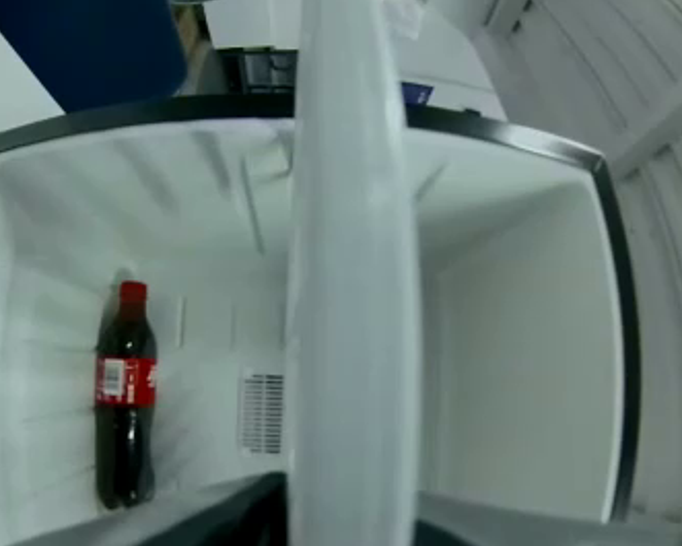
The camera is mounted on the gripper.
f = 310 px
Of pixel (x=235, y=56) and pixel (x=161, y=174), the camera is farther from pixel (x=235, y=56).
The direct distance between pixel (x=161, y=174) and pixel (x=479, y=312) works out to 31.6 cm.
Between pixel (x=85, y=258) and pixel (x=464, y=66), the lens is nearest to pixel (x=85, y=258).
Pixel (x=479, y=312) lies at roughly 32.1 cm from the camera.
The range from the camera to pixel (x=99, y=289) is 27.3 cm.
